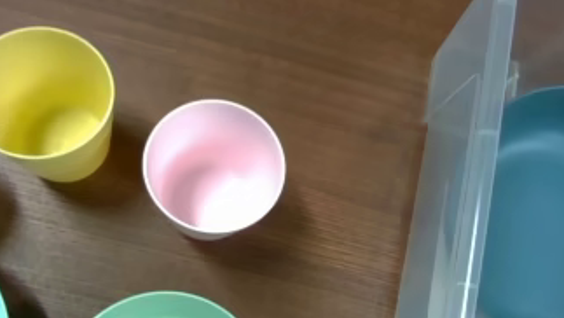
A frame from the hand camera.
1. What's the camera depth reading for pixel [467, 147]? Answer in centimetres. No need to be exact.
30 cm
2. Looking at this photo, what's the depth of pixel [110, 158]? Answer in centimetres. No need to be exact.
39 cm
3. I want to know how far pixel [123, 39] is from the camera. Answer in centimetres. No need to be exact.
41 cm
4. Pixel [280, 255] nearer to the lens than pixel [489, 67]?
no
